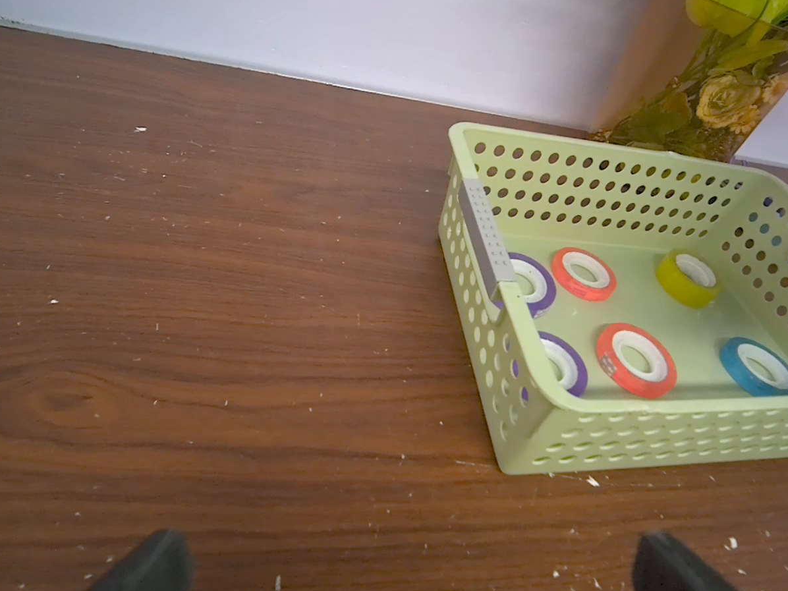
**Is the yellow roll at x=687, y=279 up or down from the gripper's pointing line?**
Down

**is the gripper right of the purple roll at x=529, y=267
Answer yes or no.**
No

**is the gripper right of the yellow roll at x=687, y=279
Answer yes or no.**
No

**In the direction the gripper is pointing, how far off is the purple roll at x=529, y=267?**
25.0 cm

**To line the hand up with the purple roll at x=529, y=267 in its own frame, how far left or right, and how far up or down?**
9.0 cm to the right / 6.0 cm down

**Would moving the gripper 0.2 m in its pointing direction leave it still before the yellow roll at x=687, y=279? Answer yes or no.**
Yes

